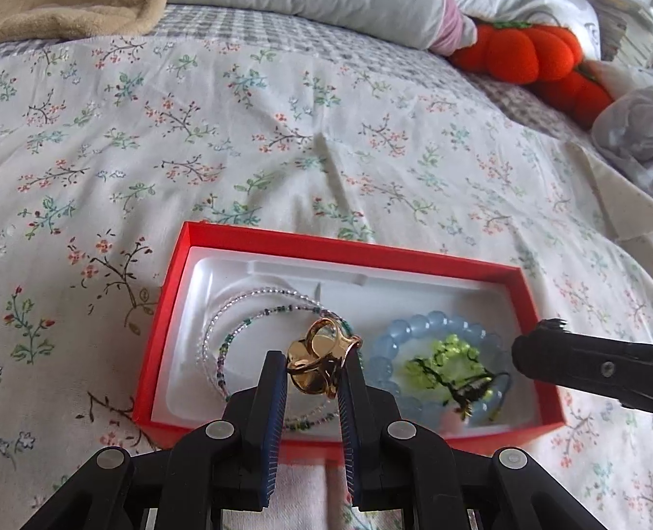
From this vantage point, how far off is the red box at (158, 339)? Round it.

0.12 m

Is the spot at pixel (377, 219) less than 0.6 m out from the lens? Return a boolean.

True

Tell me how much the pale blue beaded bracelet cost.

I can't tell what the bracelet cost from a photo.

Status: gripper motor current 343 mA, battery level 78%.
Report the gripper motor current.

343 mA.

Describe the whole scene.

A black gripper holds a shiny gold object over an open, shallow box containing beaded bracelets. The box rests on a white cloth with a small floral print. Behind it are checked fabric, a pale cushion or bedding, and plush-looking orange-red objects.

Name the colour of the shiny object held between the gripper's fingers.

The shiny object between the fingers is gold.

